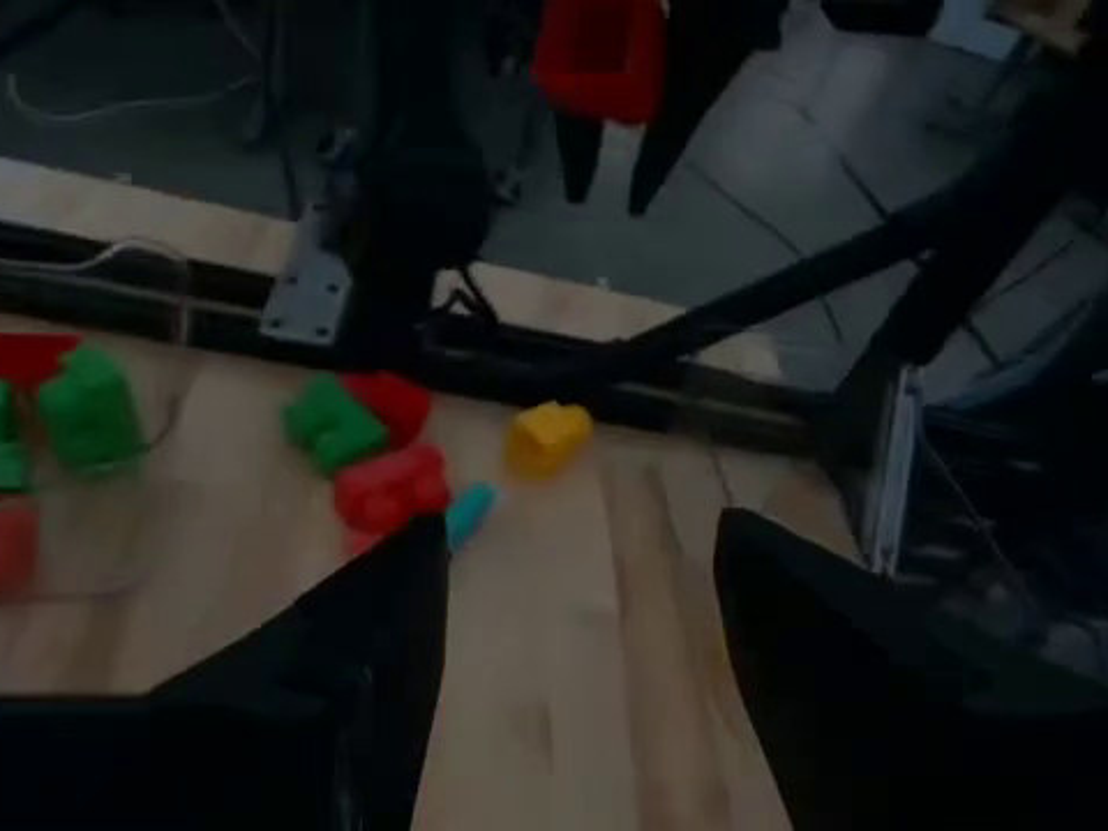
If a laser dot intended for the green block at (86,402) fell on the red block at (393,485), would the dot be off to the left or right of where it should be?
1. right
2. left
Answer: 1
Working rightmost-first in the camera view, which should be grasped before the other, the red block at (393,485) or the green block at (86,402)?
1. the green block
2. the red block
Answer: 2
